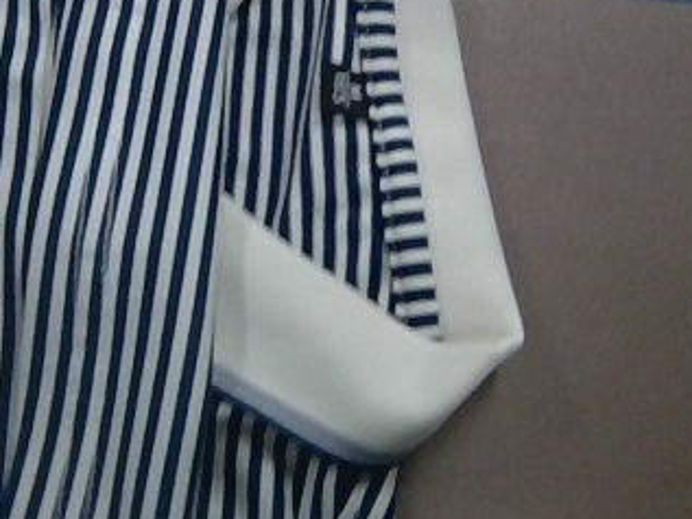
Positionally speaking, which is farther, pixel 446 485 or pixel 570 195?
pixel 570 195

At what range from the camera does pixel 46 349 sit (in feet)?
0.779

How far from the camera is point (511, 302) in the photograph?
0.843 ft

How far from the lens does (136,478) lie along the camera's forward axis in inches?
9.22

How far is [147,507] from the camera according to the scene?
23.4cm

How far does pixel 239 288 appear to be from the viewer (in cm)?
24.8

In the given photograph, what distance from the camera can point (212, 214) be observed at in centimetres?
24.8

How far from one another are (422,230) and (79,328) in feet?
0.290

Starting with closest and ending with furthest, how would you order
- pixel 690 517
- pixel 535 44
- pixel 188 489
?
pixel 188 489 < pixel 690 517 < pixel 535 44

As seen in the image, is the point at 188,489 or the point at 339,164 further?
the point at 339,164

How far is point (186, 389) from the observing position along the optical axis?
238 millimetres

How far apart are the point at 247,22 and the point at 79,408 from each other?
11.0 cm

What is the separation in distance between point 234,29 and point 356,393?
10.1 cm

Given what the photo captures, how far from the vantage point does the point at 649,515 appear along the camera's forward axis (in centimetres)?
25.7

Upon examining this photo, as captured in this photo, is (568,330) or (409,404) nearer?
(409,404)

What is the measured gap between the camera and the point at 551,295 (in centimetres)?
26.9

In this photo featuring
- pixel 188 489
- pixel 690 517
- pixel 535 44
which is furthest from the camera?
pixel 535 44

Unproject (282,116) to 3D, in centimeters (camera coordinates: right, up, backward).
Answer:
(-1.7, 3.8, -26.2)

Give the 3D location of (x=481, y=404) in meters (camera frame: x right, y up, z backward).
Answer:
(0.034, -0.036, -0.259)

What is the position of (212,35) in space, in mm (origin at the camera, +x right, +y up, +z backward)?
(-35, 58, -258)

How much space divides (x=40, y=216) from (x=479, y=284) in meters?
0.110

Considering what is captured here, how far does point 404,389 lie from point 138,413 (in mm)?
63

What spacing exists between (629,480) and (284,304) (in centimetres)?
9.6
